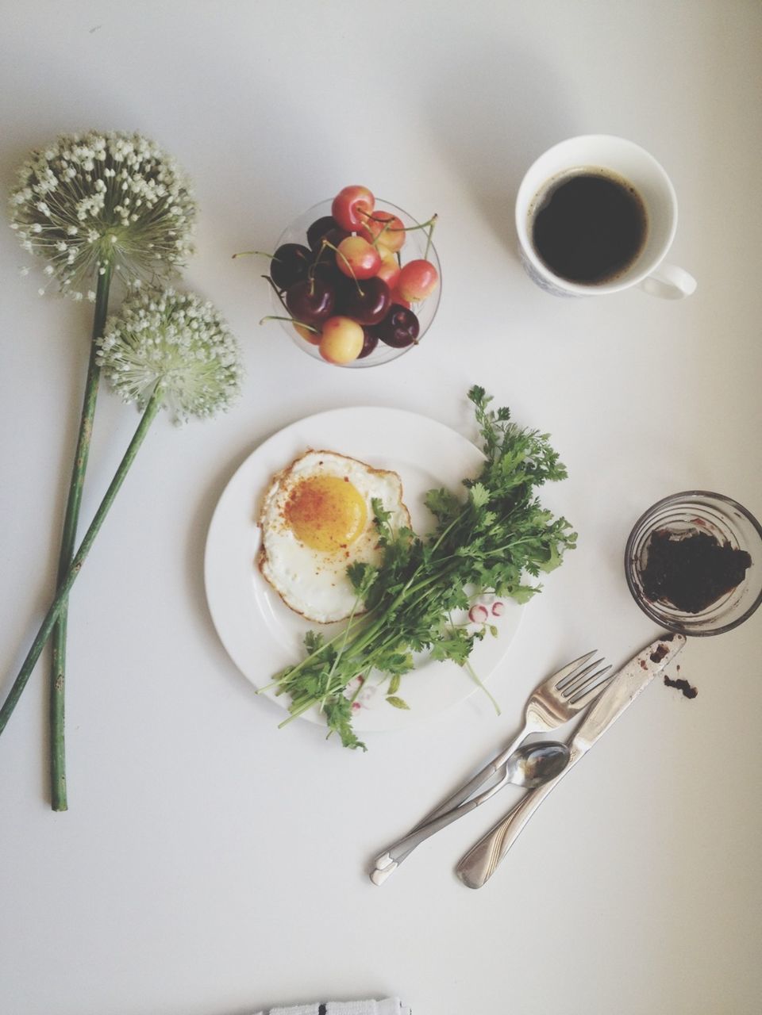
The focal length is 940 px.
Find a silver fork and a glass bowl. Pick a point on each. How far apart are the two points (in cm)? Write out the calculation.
Silver fork: pixel (536, 720), depth ~ 57.6 cm
Glass bowl: pixel (406, 256), depth ~ 55.7 cm
Difference across the image ~ 29.0 cm
Depth difference = 57.6 - 55.7 = 1.9 cm
Total distance = sqrt(difference across the image**2 + depth difference**2) = sqrt(29.0**2 + 1.9**2) = 29.1 cm
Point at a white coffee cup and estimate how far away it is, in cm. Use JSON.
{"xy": [652, 203], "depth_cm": 53.7}
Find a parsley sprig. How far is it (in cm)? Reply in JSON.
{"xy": [439, 575], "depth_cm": 54.8}
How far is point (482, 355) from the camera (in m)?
0.585
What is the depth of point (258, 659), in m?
0.561
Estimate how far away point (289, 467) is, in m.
0.560
